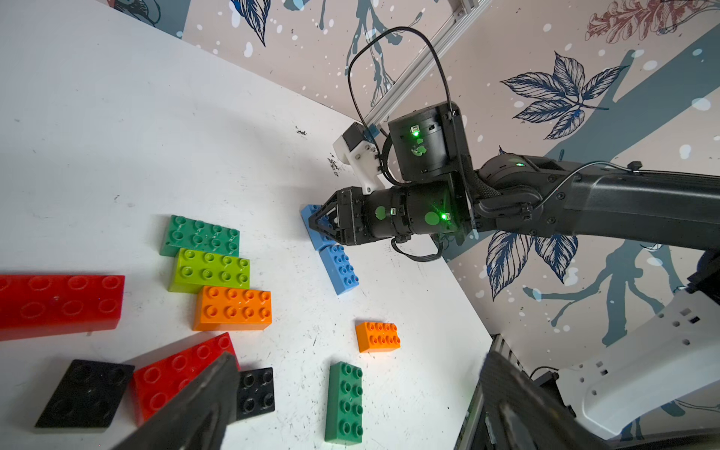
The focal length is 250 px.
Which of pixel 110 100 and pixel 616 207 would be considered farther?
pixel 110 100

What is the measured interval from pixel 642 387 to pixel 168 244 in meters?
0.52

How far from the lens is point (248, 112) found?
441 mm

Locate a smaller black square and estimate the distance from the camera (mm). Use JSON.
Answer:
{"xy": [255, 392], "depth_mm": 207}

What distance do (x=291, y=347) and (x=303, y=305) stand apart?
49 mm

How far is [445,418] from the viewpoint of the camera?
1.226 ft

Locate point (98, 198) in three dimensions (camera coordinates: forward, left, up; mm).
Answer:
(221, 228, 17)

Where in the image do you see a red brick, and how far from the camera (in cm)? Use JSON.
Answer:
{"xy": [182, 370], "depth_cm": 18.2}

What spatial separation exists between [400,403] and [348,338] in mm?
105

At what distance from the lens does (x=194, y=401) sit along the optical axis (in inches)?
2.80

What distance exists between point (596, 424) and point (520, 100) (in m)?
0.61

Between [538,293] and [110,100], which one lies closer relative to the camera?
[110,100]

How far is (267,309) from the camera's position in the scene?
25.0cm

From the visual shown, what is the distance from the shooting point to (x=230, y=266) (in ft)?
0.82

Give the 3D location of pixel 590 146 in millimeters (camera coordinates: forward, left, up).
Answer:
(542, -498, 147)

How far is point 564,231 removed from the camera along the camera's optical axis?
0.755 ft

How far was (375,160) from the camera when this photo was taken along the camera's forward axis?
0.34 meters

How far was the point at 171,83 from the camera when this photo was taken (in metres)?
0.35
